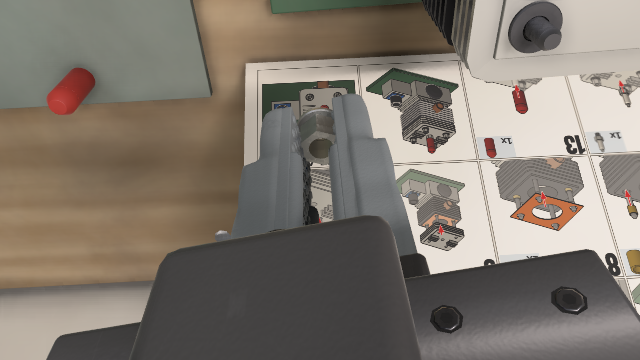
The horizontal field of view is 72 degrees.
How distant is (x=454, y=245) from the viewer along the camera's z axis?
0.978 feet

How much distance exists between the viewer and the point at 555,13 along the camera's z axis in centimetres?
15.9

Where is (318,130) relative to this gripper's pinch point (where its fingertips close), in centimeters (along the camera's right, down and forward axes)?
(-0.1, -0.1, -0.9)

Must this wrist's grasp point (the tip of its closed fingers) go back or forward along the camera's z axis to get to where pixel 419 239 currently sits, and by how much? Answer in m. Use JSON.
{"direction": "forward", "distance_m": 0.142}

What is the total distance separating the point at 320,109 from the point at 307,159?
1.8cm

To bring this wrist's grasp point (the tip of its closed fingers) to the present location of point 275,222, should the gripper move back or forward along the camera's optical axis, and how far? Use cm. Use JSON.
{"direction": "back", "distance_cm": 5.1}

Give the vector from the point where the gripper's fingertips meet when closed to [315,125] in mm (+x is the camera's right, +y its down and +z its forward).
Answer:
(-2, -3, -7)

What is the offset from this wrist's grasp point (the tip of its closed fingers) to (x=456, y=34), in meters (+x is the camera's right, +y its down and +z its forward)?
(0.058, -0.046, 0.030)

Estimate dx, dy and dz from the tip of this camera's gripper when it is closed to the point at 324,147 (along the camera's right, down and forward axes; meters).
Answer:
(0.002, 0.004, 0.003)

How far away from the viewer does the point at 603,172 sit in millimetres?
315

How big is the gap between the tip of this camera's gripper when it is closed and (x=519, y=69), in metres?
0.086

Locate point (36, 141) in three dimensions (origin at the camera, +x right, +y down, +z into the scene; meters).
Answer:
(-0.257, -0.035, 0.400)

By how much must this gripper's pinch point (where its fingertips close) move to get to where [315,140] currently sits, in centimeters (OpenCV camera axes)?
(-0.2, 0.1, 0.6)

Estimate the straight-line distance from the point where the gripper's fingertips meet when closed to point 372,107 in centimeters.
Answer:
18.9

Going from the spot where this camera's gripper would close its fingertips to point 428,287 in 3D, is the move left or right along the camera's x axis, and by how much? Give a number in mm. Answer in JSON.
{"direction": "right", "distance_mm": 17}

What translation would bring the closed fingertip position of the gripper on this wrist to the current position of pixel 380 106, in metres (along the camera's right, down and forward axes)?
(0.046, -0.040, 0.181)

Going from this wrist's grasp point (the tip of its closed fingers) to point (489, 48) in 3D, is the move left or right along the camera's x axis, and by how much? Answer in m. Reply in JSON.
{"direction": "right", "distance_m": 0.065}

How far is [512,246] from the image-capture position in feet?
0.975
